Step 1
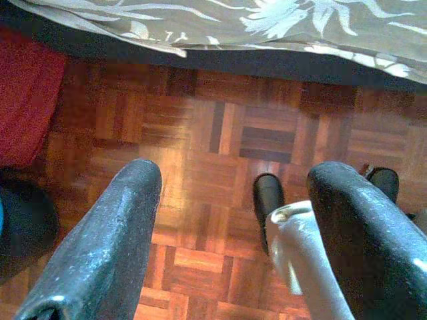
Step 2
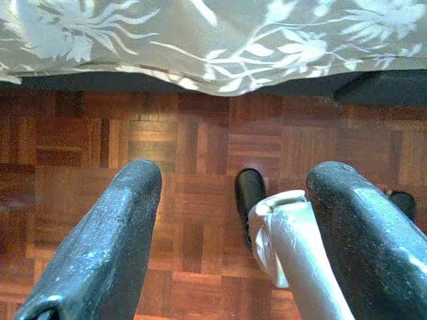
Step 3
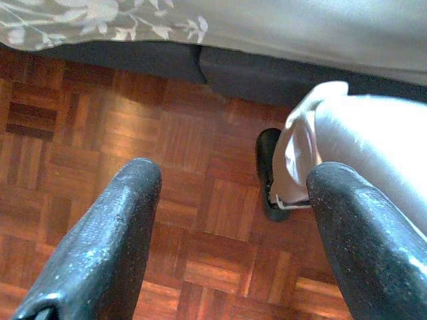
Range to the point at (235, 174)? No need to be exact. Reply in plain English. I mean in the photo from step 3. The image puts the point at (235, 174) at a depth of 643 mm.
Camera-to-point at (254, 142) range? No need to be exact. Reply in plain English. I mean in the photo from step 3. The distance from the camera to the point at (254, 142) is 633 mm.
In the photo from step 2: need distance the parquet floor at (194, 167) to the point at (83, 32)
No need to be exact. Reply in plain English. The actual distance between the parquet floor at (194, 167) and the point at (83, 32) is close to 421 mm.
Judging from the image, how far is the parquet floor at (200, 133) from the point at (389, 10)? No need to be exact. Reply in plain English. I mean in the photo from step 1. From the parquet floor at (200, 133) to the point at (389, 10) it is 487 mm.
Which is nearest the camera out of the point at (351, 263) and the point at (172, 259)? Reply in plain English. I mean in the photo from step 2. Between the point at (351, 263) and the point at (172, 259), the one closer to the camera is the point at (351, 263).
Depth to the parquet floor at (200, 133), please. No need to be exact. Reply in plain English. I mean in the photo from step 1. The parquet floor at (200, 133) lies at roughly 696 mm from the camera.
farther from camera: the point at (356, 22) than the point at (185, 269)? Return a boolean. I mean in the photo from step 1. false
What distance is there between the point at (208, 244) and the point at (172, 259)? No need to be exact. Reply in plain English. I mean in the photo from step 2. Taking depth into account, the point at (208, 244) and the point at (172, 259) are 107 mm apart.
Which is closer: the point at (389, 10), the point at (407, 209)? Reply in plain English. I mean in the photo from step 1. Out of the point at (389, 10) and the point at (407, 209), closest to the camera is the point at (389, 10).
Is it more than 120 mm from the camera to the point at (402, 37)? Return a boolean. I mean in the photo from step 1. true
